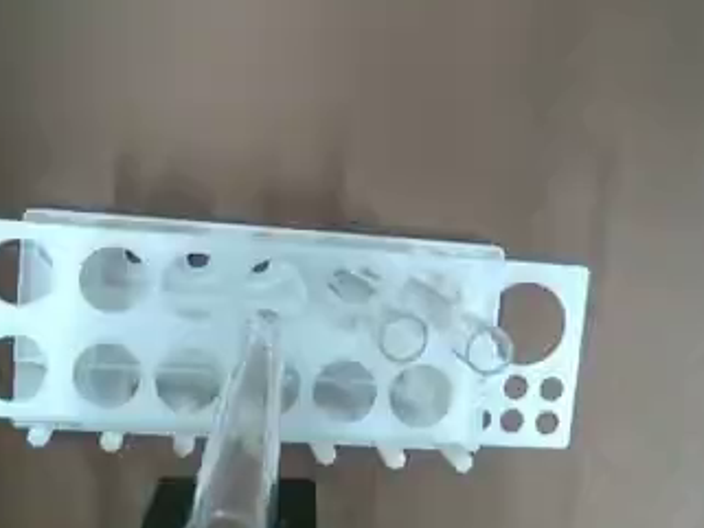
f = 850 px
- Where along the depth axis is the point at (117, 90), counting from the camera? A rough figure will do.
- About 37cm.
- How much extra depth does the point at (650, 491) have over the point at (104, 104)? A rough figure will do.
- About 6cm.
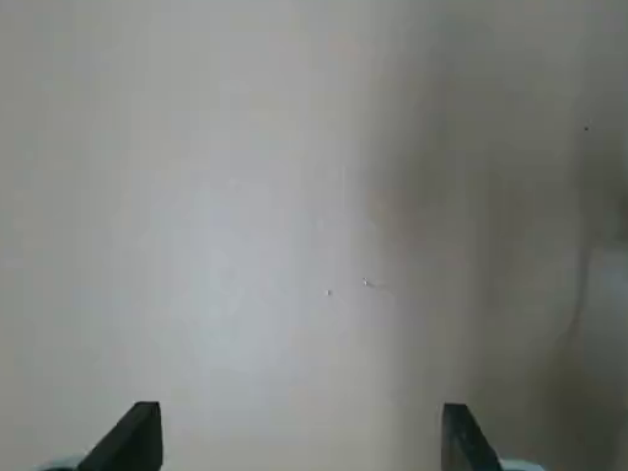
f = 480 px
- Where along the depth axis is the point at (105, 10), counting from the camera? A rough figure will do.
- About 58cm.
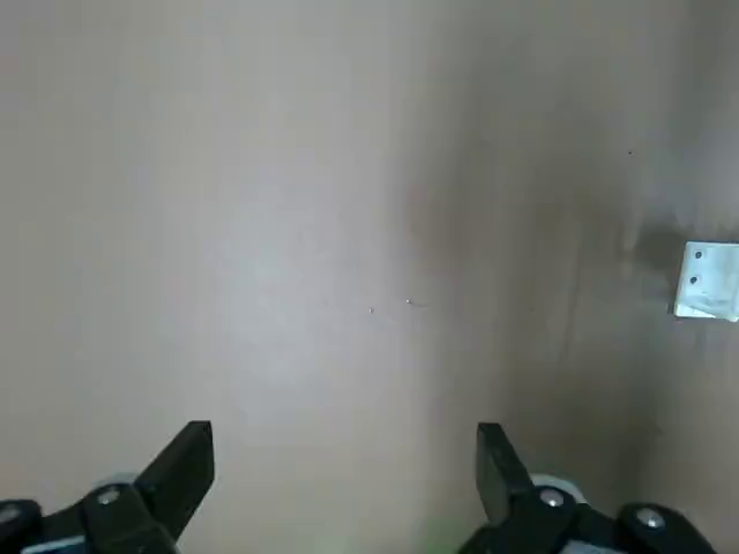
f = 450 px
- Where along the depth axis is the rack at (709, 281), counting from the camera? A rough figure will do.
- About 57cm.
